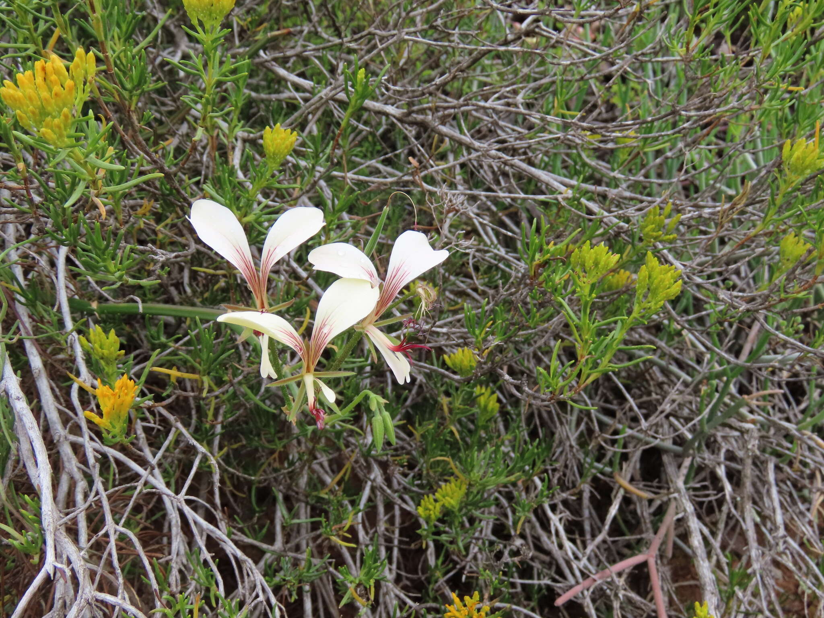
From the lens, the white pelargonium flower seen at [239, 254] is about 0.237 metres away.
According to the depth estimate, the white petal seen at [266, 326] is 0.216 metres from the camera.
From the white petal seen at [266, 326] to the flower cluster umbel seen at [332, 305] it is 0.019 metres.
